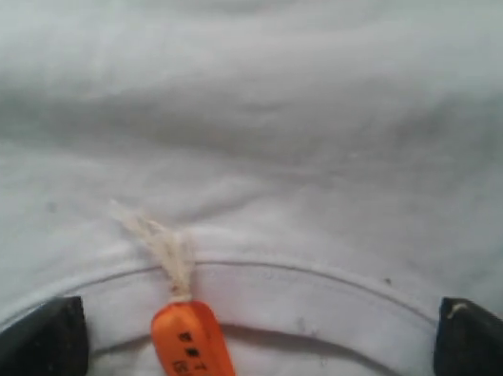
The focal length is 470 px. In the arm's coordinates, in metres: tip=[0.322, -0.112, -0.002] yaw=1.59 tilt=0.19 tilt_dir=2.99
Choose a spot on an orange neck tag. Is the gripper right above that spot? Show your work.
Orange neck tag: pixel (186, 331)
Spot straight below the gripper: (264, 319)
Gap right in the image ≈ -0.019 m
Gap up in the image ≈ 0.003 m
Image right, in the arm's axes = (cos(yaw), sin(yaw)) = (cos(1.59), sin(1.59)) = (-0.019, 1.000)
Image up, in the arm's axes = (-sin(yaw), cos(yaw)) = (-1.000, -0.019)
Move = gap right × image right + gap up × image up = -0.019 × (-0.019, 1.000) + 0.003 × (-1.000, -0.019) = (-0.003, -0.019) m
New position = tip + move = (0.322, -0.112) + (-0.003, -0.019) = (0.319, -0.131) m
Length of the move = √((-0.003)² + (-0.019)²) = 0.019 m
Lined up (within 0.02 m)? 0.019 < 0.02, so yes
